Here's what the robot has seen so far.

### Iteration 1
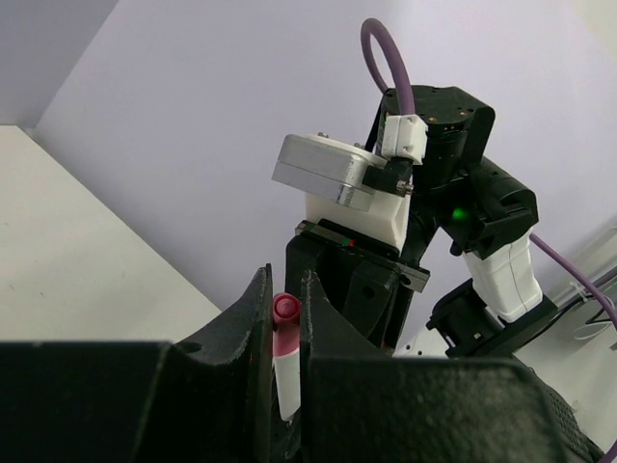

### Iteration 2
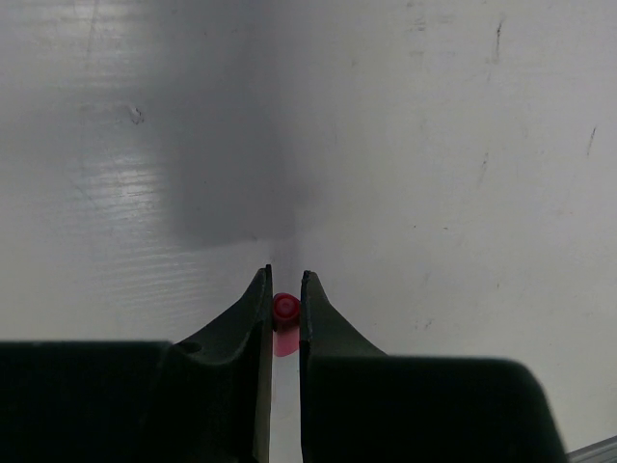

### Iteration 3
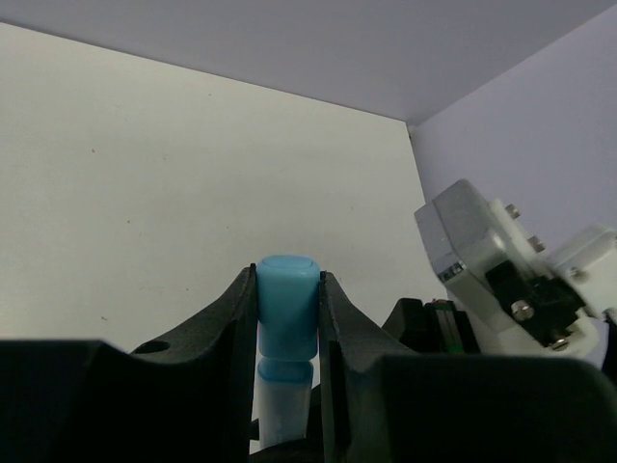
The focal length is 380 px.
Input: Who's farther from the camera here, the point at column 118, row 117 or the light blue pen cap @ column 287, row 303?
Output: The point at column 118, row 117
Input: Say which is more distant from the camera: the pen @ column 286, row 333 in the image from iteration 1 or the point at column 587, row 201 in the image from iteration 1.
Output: The point at column 587, row 201 in the image from iteration 1
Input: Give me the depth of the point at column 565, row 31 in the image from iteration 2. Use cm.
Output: 15.7 cm
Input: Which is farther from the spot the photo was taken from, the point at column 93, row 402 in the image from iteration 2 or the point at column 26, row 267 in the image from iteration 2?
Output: The point at column 26, row 267 in the image from iteration 2
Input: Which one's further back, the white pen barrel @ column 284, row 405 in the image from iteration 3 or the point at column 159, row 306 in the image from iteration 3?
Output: The point at column 159, row 306 in the image from iteration 3
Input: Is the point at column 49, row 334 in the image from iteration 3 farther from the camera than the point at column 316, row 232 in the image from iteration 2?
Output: Yes
